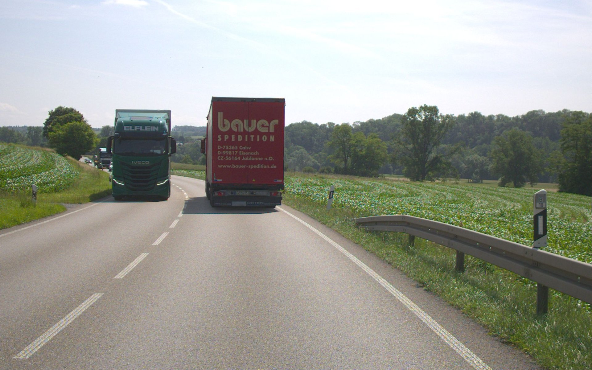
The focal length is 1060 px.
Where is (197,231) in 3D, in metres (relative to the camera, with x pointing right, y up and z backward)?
(-2.23, -1.15, -24.29)

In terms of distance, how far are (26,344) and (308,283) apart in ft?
17.6

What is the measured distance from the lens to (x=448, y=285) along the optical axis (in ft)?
41.3

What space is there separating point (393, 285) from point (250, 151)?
22.7m

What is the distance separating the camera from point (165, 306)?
11.4 m

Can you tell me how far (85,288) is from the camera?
517 inches

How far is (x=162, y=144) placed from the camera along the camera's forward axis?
161 ft

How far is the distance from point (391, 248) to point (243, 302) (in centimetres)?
696

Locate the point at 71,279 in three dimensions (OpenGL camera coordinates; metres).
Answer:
(-3.00, -1.31, -14.22)

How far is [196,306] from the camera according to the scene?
1148 centimetres

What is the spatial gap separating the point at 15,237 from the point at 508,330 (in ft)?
49.3

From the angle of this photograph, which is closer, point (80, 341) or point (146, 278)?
point (80, 341)

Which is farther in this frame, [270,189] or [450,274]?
[270,189]

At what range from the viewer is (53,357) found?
27.6 feet

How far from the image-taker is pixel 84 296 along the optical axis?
40.4ft

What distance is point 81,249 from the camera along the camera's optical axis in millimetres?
19317

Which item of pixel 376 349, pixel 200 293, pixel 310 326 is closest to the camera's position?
pixel 376 349

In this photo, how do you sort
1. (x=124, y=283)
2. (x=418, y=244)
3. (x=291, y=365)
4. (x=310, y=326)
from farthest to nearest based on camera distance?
(x=418, y=244), (x=124, y=283), (x=310, y=326), (x=291, y=365)

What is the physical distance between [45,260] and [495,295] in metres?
8.21

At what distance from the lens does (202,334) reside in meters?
9.60

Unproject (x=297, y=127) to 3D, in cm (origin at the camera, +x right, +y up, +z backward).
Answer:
(10, 181, -3602)

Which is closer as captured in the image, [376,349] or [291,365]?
[291,365]

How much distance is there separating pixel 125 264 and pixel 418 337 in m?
7.93
